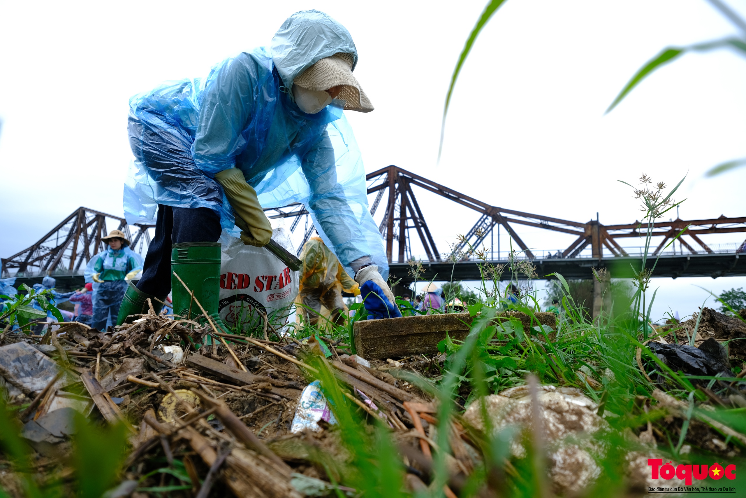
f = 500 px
more distant: the volunteer wearing sun hat at [253, 163] or the green rubber boot at [195, 278] = The volunteer wearing sun hat
the yellow rubber glove at [246, 207] observed depth = 5.6 feet
